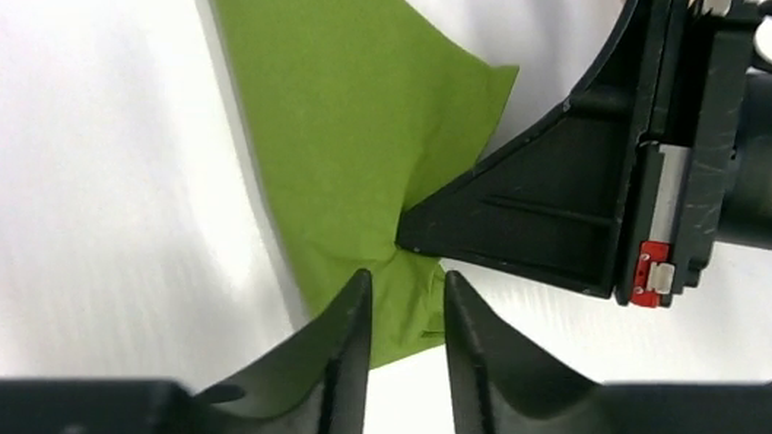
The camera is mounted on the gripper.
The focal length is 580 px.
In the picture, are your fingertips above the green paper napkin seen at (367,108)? no
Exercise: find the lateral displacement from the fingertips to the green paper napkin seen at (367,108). left 0.015 meters
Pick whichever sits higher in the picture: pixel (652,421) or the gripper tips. the gripper tips
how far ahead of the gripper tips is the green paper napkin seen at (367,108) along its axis 0.088 meters
